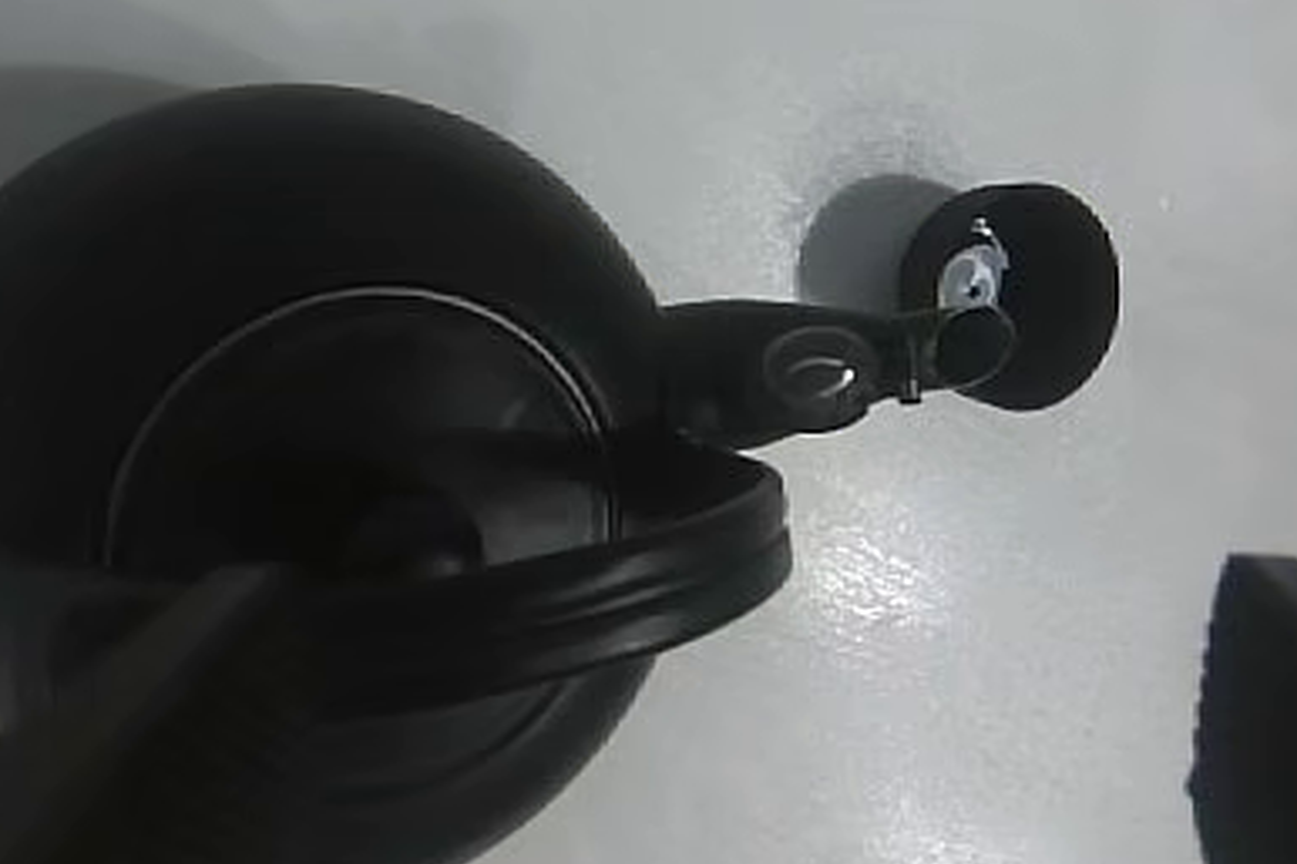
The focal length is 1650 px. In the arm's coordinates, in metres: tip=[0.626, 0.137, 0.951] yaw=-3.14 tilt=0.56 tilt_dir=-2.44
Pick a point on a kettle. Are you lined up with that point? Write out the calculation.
Kettle: at (220, 485)
Where the gripper would land: (358, 464)
Gap right in the picture: about -0.018 m
Gap up in the picture: about -0.002 m
Picture right, in the arm's axes = (cos(yaw), sin(yaw)) = (cos(-3.14), sin(-3.14)) = (-1.000, -0.002)
Picture up, in the arm's axes = (-sin(yaw), cos(yaw)) = (0.002, -1.000)
Move = gap right * picture right + gap up * picture up = -0.018 * (-1.000, -0.002) + (-0.002) * (0.002, -1.000) = (0.018, 0.002) m
Target = tip + move = (0.626, 0.137) + (0.018, 0.002) = (0.644, 0.139) m
Distance to move = sqrt(0.018^2 + 0.002^2) = 0.018 m
Lined up (within 0.02 m)? 0.018 < 0.02, so yes
